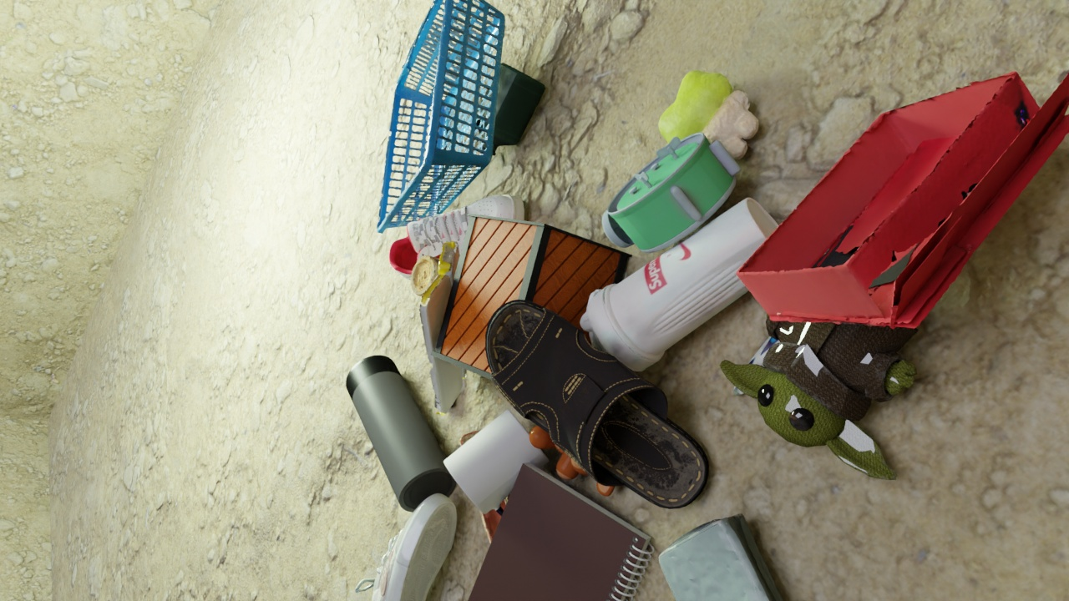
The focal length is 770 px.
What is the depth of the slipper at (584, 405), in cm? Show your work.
Edge pixels: (493, 315), (700, 494)
Real size across the line of sight ~ 26.6 cm
Size in the image = sqrt((700 - 493)**2 + (494 - 315)**2) = 274 px
Depth = focal length * real size / size in the image = 770 * 26.6 / 274 = 74.8 cm
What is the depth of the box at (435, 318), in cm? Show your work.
Edge pixels: (437, 257), (446, 413)
Real size across the line of sight ~ 19.7 cm
Size in the image = sqrt((446 - 437)**2 + (413 - 257)**2) = 156 px
Depth = focal length * real size / size in the image = 770 * 19.7 / 156 = 97.2 cm
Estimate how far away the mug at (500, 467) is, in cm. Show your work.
Edge pixels: (457, 486), (527, 431)
Real size across the line of sight ~ 10.3 cm
Size in the image = sqrt((527 - 457)**2 + (486 - 431)**2) = 89 px
Depth = focal length * real size / size in the image = 770 * 10.3 / 89 = 89.1 cm
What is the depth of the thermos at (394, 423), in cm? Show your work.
Edge pixels: (365, 358), (429, 496)
Real size across the line of sight ~ 21.8 cm
Size in the image = sqrt((429 - 365)**2 + (496 - 358)**2) = 152 px
Depth = focal length * real size / size in the image = 770 * 21.8 / 152 = 110.4 cm
